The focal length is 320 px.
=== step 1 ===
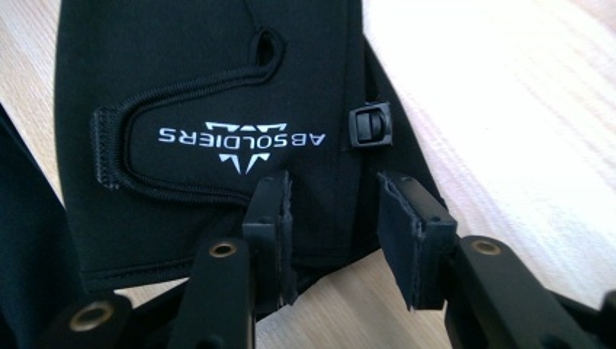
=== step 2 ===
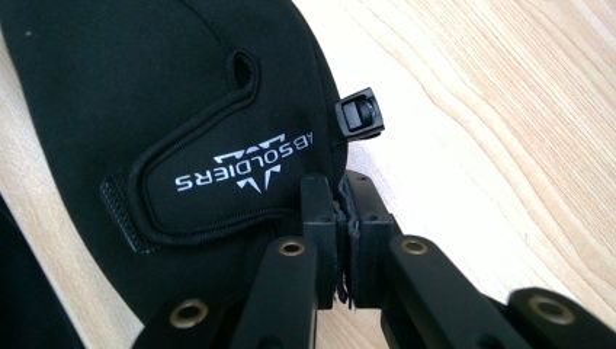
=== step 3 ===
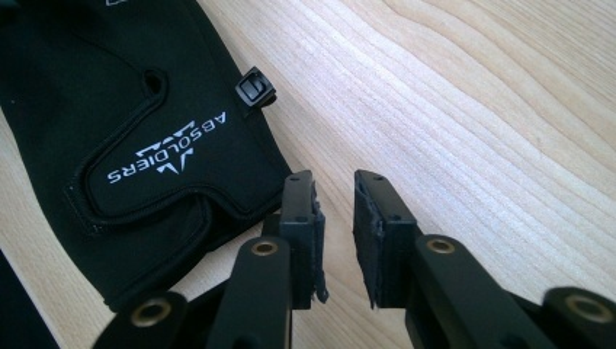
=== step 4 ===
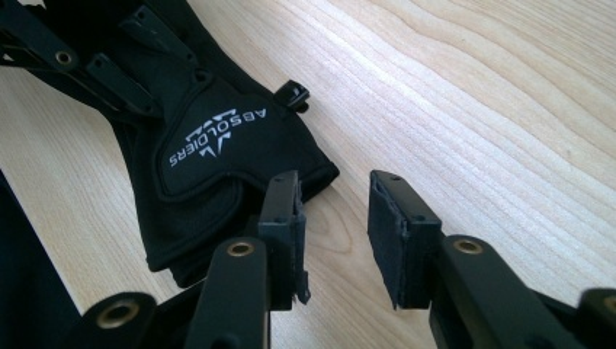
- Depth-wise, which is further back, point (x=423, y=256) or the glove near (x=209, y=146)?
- The glove near (x=209, y=146).
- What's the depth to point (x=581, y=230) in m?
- 0.135 m.
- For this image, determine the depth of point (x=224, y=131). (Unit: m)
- 0.132 m.
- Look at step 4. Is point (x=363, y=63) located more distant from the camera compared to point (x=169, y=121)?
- Yes.
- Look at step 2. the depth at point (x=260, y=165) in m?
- 0.123 m.
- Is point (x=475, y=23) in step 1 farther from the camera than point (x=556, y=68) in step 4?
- No.
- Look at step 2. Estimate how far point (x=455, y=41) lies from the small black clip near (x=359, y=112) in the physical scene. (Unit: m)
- 0.146 m.
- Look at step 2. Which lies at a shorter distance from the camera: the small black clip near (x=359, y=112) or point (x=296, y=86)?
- The small black clip near (x=359, y=112).
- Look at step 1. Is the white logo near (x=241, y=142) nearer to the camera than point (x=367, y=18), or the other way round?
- The white logo near (x=241, y=142).
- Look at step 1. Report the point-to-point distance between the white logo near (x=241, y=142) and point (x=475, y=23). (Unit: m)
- 0.106 m.
